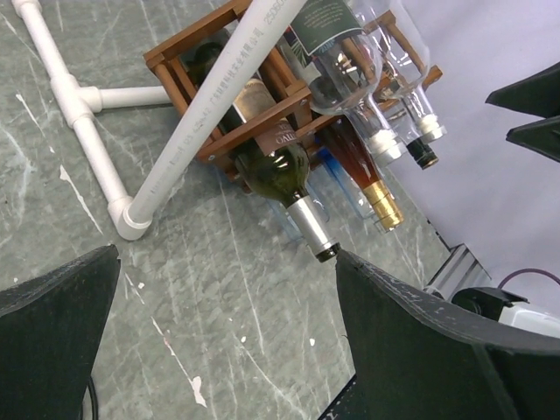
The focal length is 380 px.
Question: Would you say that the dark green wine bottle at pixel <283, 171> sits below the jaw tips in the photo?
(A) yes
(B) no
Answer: B

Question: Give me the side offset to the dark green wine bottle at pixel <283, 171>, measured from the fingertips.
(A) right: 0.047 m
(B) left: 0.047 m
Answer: A

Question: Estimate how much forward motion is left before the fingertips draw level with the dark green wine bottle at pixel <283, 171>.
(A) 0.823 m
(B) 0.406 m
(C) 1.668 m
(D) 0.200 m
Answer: D

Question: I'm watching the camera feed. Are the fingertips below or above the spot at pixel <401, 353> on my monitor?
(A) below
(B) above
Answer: B

